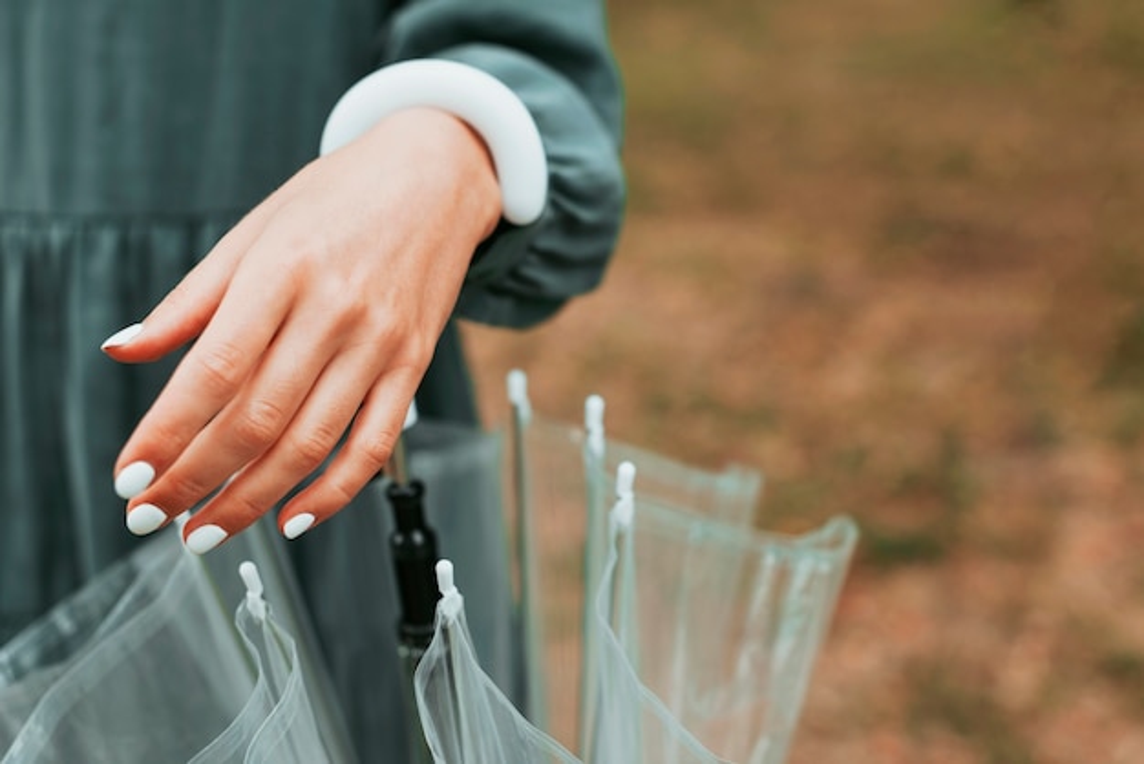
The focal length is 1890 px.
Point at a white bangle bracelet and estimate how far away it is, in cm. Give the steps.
Position in the image: (461, 105)
Opposite edges: (357, 83), (547, 163)
Apparent span = √((547 - 357)² + (163 - 83)²) = 206 px
True span ≈ 7.6 cm
Depth = focal length · true span / apparent span = 1890 · 7.6 / 206 = 69.7 cm
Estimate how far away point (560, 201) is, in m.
0.758
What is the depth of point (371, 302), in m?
0.620
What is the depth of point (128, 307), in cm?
87.0
